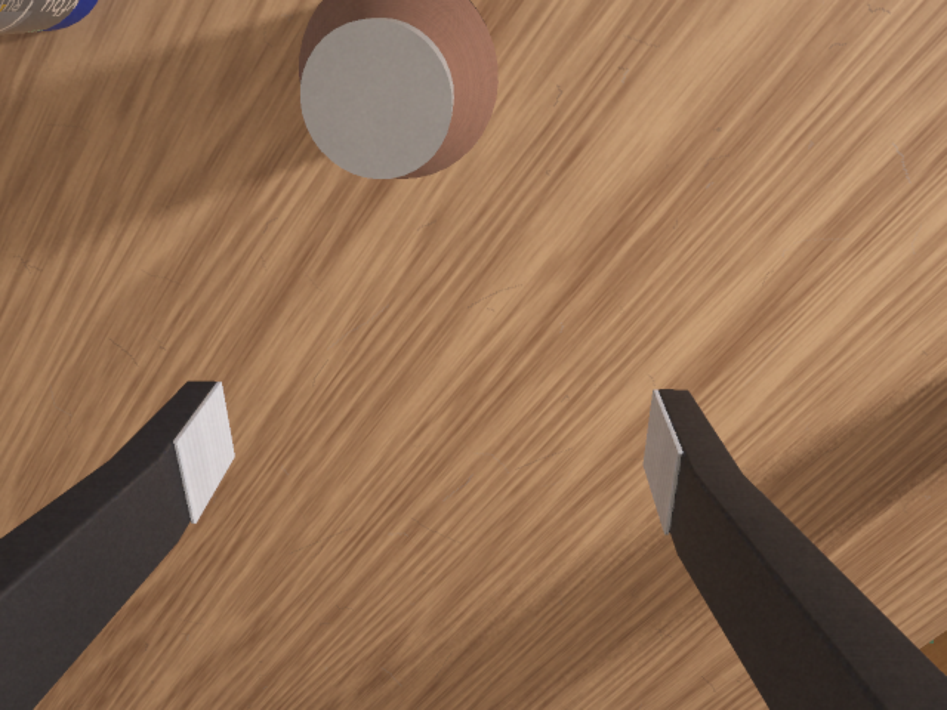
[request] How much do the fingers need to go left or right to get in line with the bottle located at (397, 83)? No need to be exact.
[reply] left 1 centimeter
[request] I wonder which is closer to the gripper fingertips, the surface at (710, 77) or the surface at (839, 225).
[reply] the surface at (710, 77)
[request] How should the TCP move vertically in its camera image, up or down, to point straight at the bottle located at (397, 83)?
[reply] up
